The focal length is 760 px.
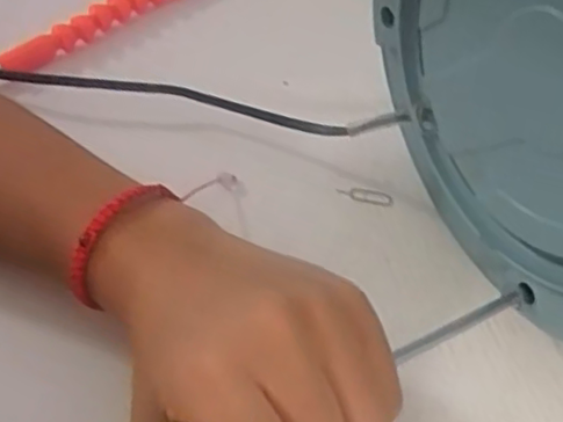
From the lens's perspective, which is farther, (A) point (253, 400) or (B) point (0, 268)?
(B) point (0, 268)

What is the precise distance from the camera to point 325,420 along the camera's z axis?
243 mm

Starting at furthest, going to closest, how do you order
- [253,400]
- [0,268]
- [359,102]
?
[359,102] → [0,268] → [253,400]

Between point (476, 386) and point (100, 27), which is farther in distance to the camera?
point (100, 27)

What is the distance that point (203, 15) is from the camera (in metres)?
0.476

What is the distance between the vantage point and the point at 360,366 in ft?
0.852

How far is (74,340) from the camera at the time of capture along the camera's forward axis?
0.351 m

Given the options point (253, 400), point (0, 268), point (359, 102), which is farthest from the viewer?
point (359, 102)

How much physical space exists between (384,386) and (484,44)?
13.8cm

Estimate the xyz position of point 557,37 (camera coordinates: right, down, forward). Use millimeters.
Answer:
(97, -61, 263)

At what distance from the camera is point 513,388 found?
13.32 inches

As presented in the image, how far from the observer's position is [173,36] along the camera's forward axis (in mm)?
464

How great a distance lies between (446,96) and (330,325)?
0.125m

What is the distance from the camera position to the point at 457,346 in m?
0.345

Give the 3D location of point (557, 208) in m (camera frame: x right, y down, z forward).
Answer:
(0.105, -0.001, 0.285)

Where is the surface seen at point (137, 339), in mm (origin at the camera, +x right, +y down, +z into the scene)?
(-53, 47, 283)

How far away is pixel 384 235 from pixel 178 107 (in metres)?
0.135

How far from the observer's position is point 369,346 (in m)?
0.268

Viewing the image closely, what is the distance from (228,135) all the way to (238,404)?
21.2cm

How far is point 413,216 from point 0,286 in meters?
0.207

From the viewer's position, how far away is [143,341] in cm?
27.8

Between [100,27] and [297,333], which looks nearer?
[297,333]

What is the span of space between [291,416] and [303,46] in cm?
28.8
